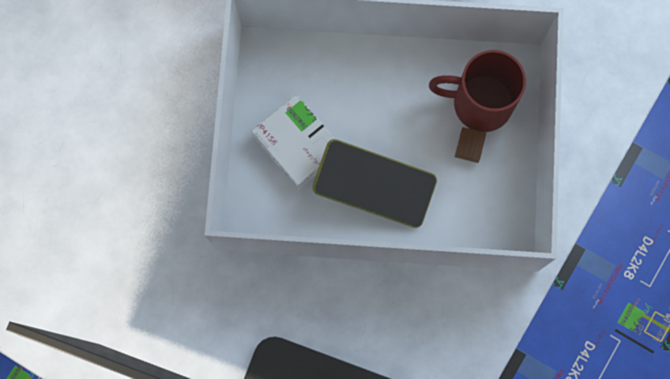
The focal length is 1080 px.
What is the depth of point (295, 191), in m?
1.36
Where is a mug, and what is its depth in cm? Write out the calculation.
Position in the image: (487, 88)
Edges: (465, 66), (511, 113)
Apparent size = sqrt((511 - 465)^2 + (113 - 66)^2) = 66 px
Real size ≈ 8.2 cm
Depth = focal length * real size / apparent size = 1080 * 8.2 / 66 = 134.2 cm
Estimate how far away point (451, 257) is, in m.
1.27
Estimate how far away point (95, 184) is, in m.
1.36
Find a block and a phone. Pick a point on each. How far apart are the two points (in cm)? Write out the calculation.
Block: at (470, 144), depth ≈ 134.5 cm
Phone: at (374, 183), depth ≈ 131.9 cm
Offset across the image ≈ 13.0 cm
Depth offset = 134.5 - 131.9 = 2.6 cm
Total distance = sqrt(offset across the image^2 + depth offset^2) = sqrt(13.0^2 + 2.6^2) = 13.3 cm
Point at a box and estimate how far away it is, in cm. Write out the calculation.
Position in the image: (294, 140)
Edges: (273, 113), (318, 166)
Apparent size = sqrt((318 - 273)^2 + (166 - 113)^2) = 70 px
Real size ≈ 8.9 cm
Depth = focal length * real size / apparent size = 1080 * 8.9 / 70 = 137.3 cm
